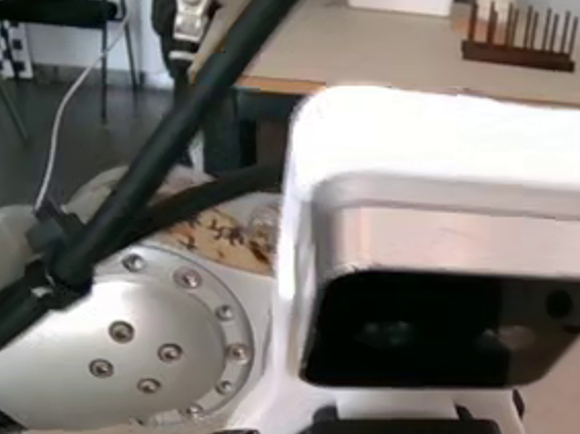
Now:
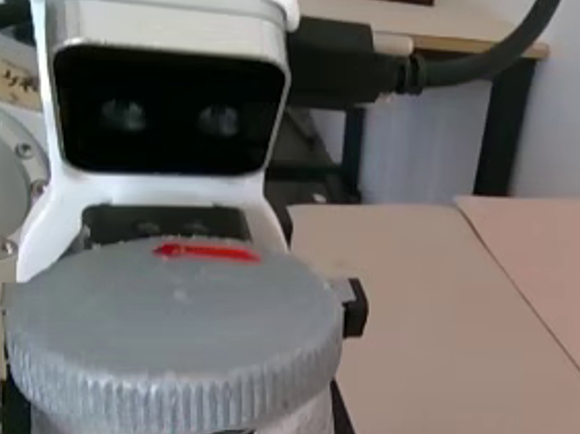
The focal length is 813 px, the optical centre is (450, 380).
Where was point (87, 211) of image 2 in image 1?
[315, 429]
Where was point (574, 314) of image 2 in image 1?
out of view
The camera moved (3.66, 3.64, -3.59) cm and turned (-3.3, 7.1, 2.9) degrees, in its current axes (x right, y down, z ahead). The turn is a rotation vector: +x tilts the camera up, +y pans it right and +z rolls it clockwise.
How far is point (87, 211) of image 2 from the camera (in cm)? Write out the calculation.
Match in image 1: (315, 429)
Lens distortion: small
With the camera's turn undone = (315, 429) rotated by (3.3, -7.1, -2.9) degrees = (211, 392)
Disparity in y = 392 - 211 = 181 px
Pixels from centre = 392 - 380 = 12 px
Depth = (focal length * move down - pixels from centre * move ahead) / disparity = (813 * 3.64 - 12 * (-3.59)) / 181 = (2959.32 - (-43.08)) / 181 = 3002.4 / 181 = 16.6 cm
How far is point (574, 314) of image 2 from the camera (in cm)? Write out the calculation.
Match in image 1: out of view, so can't triangulate
Depth ≈ 57.0 cm
